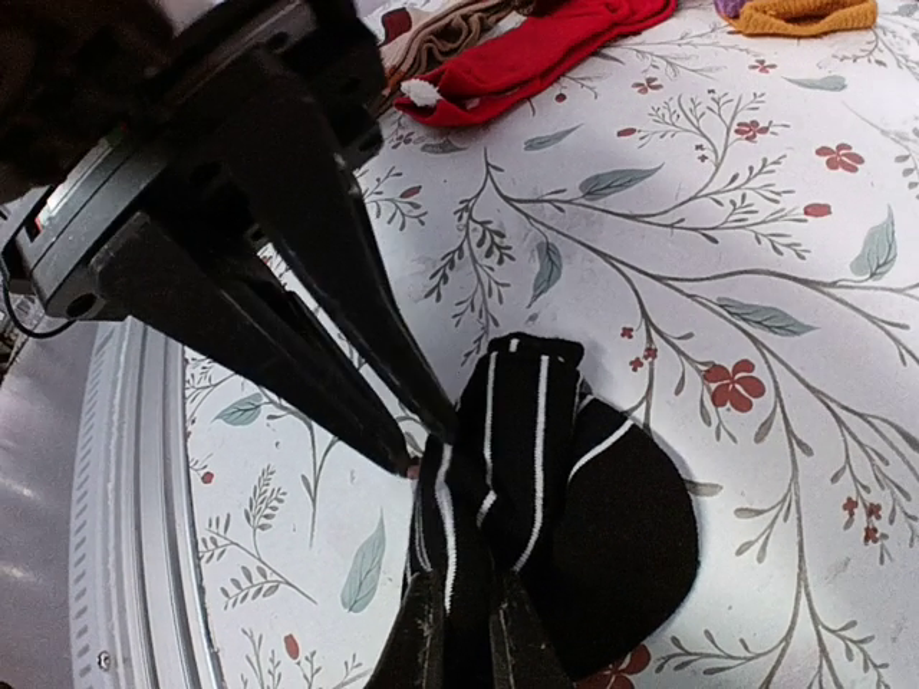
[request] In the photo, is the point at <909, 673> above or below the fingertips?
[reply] Below.
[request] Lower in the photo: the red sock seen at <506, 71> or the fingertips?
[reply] The fingertips.
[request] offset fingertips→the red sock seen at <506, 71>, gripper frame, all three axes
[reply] 0.022 metres right / 0.116 metres up / 0.193 metres forward.
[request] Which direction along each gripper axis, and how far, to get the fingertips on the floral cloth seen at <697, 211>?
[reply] 0.074 metres right / 0.065 metres up / 0.082 metres forward.
